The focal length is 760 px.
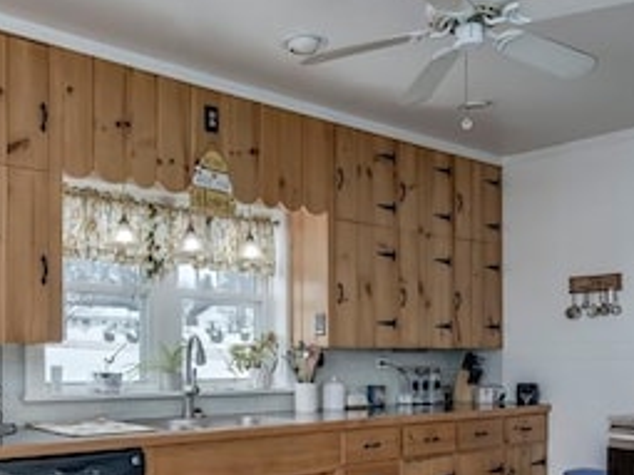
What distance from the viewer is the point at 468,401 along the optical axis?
5.23m

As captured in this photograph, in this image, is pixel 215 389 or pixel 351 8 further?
pixel 215 389

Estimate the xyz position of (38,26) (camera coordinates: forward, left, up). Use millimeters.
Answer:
(3247, 1182, 882)

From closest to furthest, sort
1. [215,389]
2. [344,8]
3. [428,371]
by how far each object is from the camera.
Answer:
1. [344,8]
2. [215,389]
3. [428,371]

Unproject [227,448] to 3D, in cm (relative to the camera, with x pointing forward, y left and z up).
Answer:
(330, 40, -95)

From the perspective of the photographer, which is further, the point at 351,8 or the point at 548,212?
the point at 548,212

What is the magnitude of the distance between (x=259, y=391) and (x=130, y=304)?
94cm

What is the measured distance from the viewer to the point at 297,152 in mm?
4242

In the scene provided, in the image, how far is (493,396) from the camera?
512 cm

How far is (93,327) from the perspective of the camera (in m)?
3.66

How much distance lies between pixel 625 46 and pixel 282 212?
1873 mm

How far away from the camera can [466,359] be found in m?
5.43

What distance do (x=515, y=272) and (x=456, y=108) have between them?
1495mm

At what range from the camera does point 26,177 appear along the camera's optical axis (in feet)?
10.1

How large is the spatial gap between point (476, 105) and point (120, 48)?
1.97 m

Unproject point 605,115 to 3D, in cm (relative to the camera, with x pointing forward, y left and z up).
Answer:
(479, -162, 66)

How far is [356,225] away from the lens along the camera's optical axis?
454 cm

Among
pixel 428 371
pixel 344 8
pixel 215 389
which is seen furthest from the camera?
pixel 428 371

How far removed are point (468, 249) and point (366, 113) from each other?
4.22 feet

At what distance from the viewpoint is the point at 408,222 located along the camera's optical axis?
4884 millimetres

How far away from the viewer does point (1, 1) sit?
3.04 metres

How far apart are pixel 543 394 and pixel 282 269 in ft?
6.73

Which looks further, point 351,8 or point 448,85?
point 448,85
